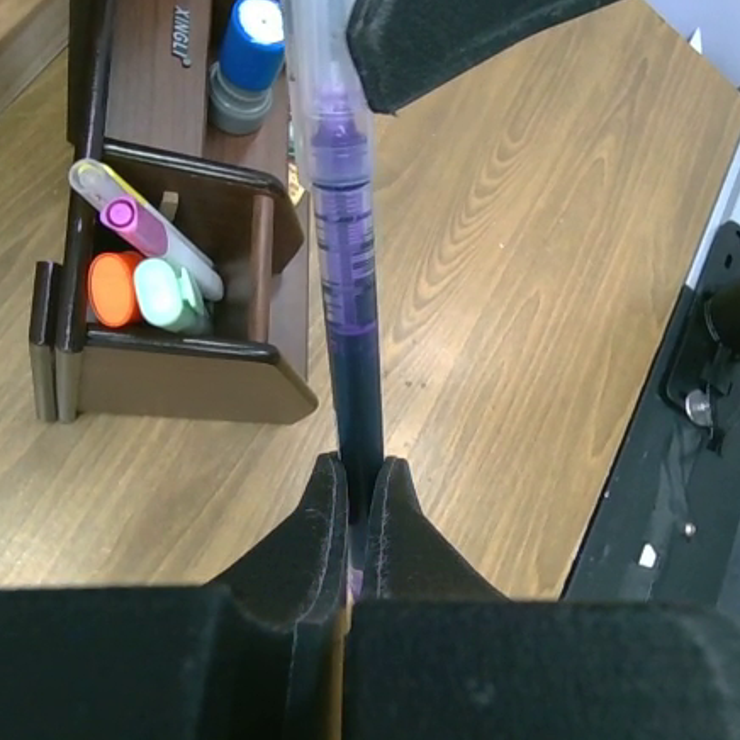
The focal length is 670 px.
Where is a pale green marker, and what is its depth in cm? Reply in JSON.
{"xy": [168, 296], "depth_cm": 22.6}
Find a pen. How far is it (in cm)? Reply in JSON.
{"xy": [331, 116], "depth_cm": 9.9}
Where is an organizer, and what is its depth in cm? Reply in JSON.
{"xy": [140, 100], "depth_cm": 26.9}
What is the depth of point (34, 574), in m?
0.331
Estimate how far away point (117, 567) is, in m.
0.346
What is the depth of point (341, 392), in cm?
12.7
